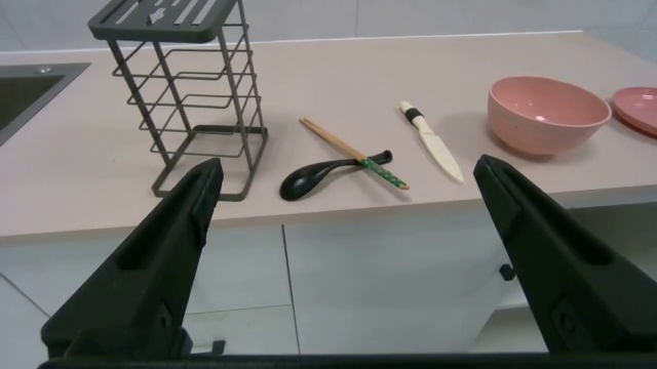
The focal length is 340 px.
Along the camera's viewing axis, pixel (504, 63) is 739 millimeters out.
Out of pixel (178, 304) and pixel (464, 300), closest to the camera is pixel (178, 304).
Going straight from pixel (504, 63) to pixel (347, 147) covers 511 millimeters.
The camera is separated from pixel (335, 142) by 479 millimeters.
